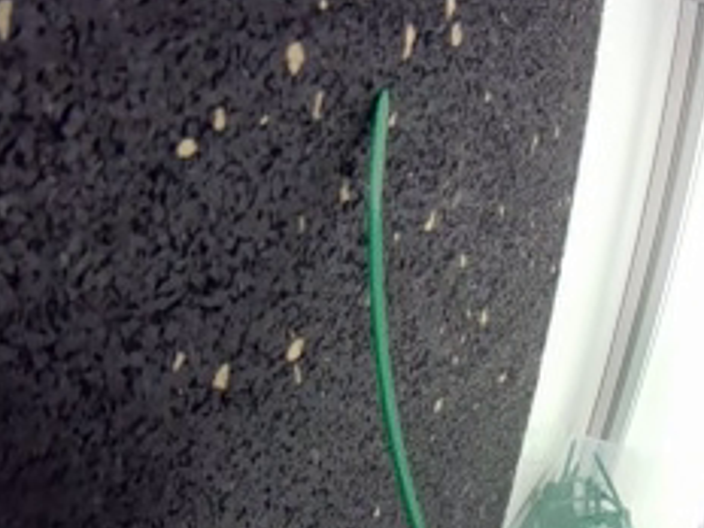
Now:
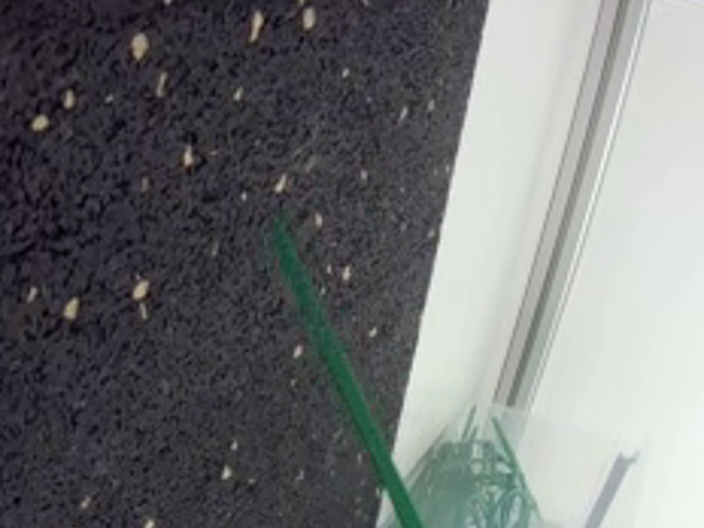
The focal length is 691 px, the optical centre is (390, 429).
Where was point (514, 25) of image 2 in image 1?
[613, 45]
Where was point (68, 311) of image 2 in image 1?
[218, 379]
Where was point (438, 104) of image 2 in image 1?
[562, 131]
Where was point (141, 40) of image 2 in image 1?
[296, 51]
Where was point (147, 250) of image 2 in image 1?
[302, 302]
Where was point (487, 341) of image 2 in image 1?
[584, 374]
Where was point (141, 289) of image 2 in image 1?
[295, 349]
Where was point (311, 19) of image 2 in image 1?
[457, 36]
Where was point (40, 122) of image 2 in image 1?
[187, 147]
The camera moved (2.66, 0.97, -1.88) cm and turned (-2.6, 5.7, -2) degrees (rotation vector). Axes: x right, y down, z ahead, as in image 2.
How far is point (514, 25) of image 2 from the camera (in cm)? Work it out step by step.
Match in image 1: (613, 45)
Lens distortion: too large to triangulate
Depth ≈ 34.3 cm
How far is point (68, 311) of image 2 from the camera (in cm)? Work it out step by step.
Match in image 1: (218, 379)
Lens distortion: too large to triangulate
Depth ≈ 13.3 cm
